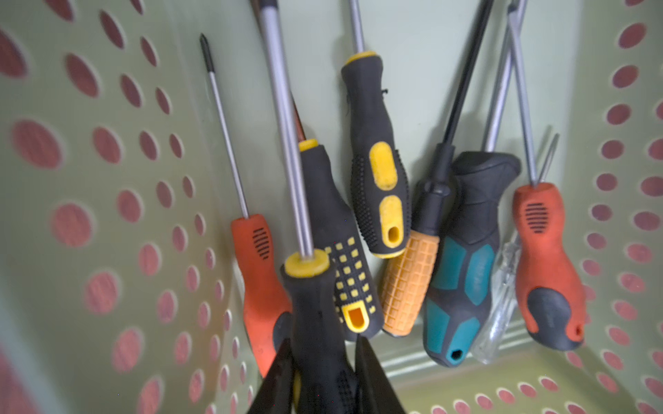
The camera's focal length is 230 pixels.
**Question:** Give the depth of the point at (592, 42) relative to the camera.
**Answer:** about 4.3 inches

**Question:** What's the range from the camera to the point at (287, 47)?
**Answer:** about 4.1 inches

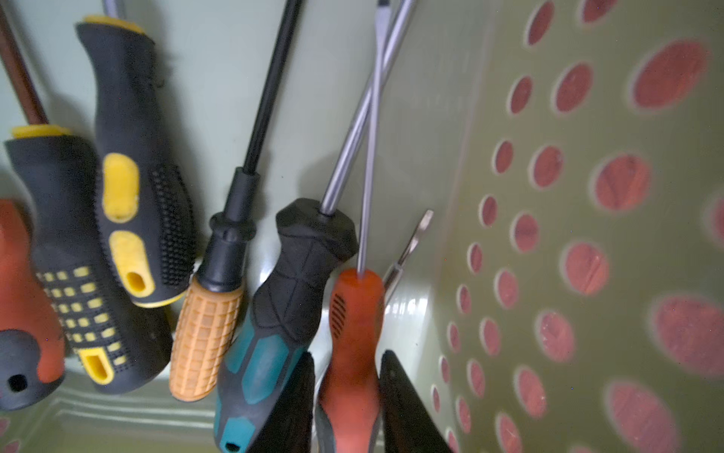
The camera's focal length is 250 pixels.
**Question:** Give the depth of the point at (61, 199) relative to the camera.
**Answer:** about 3.3 inches

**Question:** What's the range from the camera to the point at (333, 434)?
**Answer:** about 3.1 inches

